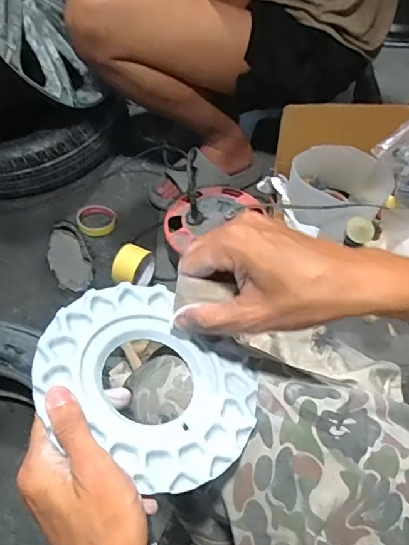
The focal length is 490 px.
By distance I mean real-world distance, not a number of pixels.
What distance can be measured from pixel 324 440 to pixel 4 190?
0.973 meters

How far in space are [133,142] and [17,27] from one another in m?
0.398

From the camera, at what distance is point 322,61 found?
0.907 metres

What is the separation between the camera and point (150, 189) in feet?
3.815

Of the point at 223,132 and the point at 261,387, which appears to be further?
the point at 223,132

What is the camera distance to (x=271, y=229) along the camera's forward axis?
0.339 meters

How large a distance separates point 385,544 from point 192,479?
170 mm

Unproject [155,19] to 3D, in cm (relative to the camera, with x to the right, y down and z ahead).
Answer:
(-8.1, -40.9, 82.0)

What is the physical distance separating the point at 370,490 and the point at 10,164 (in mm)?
982

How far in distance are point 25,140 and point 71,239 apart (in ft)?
0.770

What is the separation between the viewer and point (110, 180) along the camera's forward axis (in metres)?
1.189

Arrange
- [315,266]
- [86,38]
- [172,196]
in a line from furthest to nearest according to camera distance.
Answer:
1. [172,196]
2. [86,38]
3. [315,266]

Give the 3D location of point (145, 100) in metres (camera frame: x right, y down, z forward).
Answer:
(-0.109, -0.314, 0.915)

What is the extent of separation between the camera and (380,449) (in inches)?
14.96

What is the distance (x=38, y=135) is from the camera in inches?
42.28

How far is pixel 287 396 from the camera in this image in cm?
38.8

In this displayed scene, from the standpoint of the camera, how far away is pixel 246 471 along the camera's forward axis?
36.9 cm

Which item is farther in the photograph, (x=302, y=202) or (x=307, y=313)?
(x=302, y=202)

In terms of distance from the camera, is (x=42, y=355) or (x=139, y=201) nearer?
(x=42, y=355)

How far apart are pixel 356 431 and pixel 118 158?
3.299 feet

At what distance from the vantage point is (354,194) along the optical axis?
0.994 meters

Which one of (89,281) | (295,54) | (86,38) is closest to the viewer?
(86,38)

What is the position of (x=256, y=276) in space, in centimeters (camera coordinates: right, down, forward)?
(3.5, 0.3, 33.1)
